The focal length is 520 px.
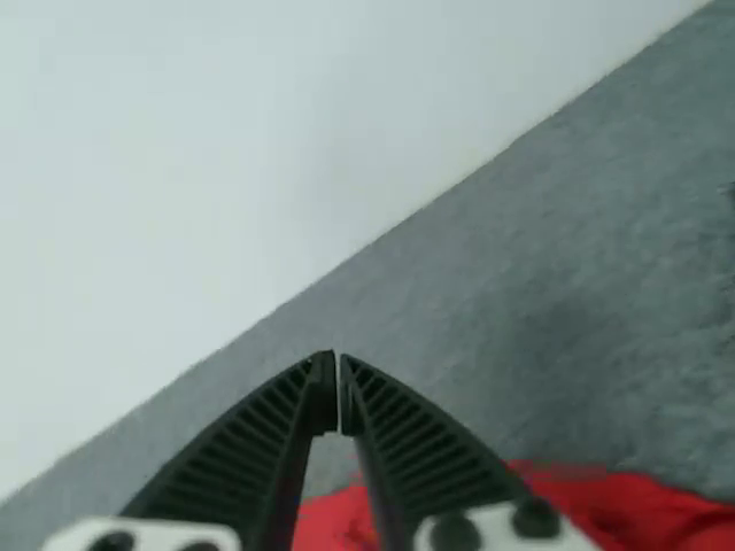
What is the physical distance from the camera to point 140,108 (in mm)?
368

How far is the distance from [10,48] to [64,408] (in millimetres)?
322

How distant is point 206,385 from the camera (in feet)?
1.678

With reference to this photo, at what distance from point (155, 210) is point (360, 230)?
0.202 m

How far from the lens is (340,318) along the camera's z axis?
1.634 ft

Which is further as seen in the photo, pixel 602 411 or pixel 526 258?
pixel 526 258

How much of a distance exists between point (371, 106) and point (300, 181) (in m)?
0.094

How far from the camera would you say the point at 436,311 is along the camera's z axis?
1.515ft

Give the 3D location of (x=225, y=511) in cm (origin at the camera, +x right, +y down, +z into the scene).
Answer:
(-2.2, 3.7, 8.2)

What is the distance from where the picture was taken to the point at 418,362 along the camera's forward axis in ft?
1.444

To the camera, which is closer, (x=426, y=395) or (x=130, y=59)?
(x=130, y=59)

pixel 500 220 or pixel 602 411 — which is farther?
pixel 500 220

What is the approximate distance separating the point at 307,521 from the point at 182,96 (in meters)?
0.330

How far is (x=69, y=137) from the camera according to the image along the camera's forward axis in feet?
1.166

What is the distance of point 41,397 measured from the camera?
470 millimetres

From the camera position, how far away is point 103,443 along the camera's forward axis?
517 mm

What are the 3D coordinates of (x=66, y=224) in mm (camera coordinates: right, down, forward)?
(-224, -39, 388)

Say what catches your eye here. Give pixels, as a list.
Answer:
- red shirt (574, 511)
